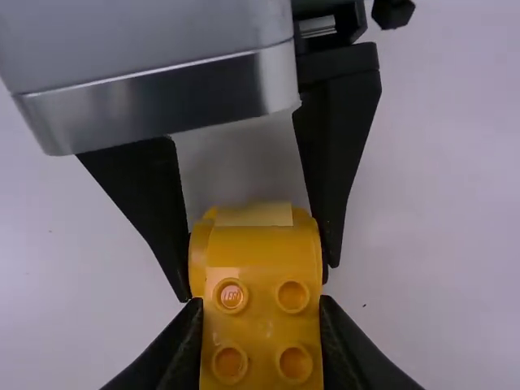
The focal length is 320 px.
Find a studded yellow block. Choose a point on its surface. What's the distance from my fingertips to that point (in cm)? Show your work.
Where the fingertips would meet: pixel (263, 315), depth ~ 9.5 cm
Studded yellow block: pixel (255, 253), depth ~ 9.1 cm
Ahead = object depth - fingertip depth = 9.1 - 9.5 = -0.4 cm
Right of the fingertips ~ -0.2 cm
Down from the fingertips ~ -1.9 cm
Straight-line distance = sqrt(ahead**2 + right**2 + down**2) = sqrt((-0.4)**2 + (-0.2)**2 + (-1.9)**2) = 2.0 cm
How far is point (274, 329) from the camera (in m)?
0.081
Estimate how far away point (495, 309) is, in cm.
14.7
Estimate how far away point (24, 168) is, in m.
0.185
